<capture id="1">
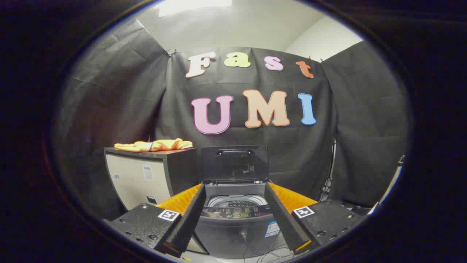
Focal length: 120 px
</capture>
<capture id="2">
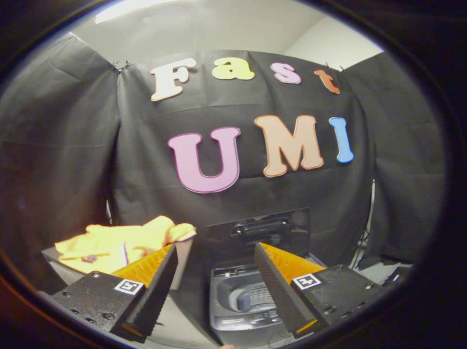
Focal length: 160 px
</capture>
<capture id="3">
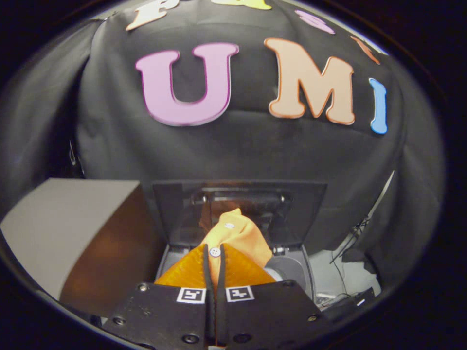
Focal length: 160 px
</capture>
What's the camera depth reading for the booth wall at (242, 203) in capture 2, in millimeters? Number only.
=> 679
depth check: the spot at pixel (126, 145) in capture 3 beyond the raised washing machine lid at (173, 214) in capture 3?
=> Yes.
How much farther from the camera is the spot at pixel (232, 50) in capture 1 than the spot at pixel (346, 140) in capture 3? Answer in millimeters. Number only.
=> 410
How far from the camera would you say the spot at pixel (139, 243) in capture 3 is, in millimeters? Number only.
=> 235
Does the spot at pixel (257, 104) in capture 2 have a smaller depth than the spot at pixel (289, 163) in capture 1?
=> Yes.
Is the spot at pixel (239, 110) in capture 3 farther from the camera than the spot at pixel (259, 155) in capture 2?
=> No.
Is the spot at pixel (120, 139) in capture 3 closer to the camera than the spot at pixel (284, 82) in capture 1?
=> Yes.
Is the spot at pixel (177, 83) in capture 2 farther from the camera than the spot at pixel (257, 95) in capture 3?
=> Yes.
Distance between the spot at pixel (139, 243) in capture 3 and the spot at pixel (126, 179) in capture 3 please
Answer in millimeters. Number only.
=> 373
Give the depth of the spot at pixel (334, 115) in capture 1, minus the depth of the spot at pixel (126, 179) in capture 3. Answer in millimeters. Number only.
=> 353
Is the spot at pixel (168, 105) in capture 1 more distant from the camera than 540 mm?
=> Yes.
